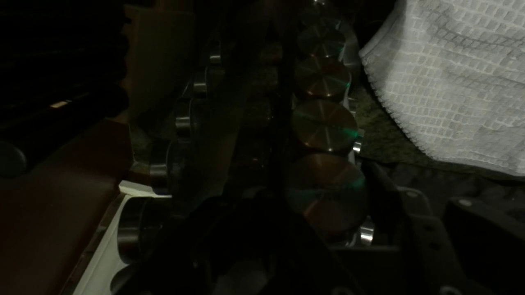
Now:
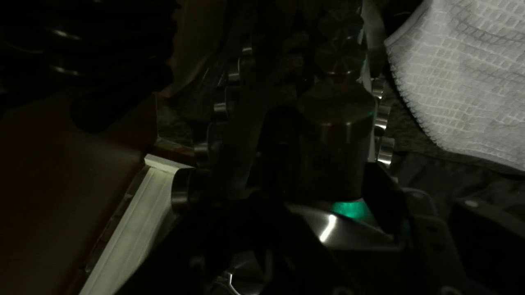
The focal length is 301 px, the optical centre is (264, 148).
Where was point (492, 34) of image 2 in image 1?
[474, 39]
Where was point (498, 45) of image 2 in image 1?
[481, 50]
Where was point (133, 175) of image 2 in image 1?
[107, 204]
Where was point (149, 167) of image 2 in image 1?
[125, 195]
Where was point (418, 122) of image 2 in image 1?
[404, 132]
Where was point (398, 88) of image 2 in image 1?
[380, 99]
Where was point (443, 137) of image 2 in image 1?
[432, 146]
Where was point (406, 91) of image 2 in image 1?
[388, 102]
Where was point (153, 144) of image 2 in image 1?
[129, 169]
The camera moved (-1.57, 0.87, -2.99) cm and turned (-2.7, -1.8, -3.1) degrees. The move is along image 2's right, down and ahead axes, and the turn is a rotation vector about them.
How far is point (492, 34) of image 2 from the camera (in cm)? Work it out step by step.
Match in image 1: (474, 39)
Lens distortion: small
With the camera's turn undone = (474, 39) rotated by (2.7, 1.8, 3.1) degrees = (499, 32)
Parallax in x = 499 - 492 = 7 px, too small to triangulate
Depth by eye: about 38.6 cm
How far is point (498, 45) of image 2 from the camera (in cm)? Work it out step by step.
Match in image 1: (481, 50)
Lens distortion: small
With the camera's turn undone = (481, 50) rotated by (2.7, 1.8, 3.1) degrees = (505, 44)
Parallax in x = 505 - 498 = 7 px, too small to triangulate
Depth by eye: about 39.5 cm
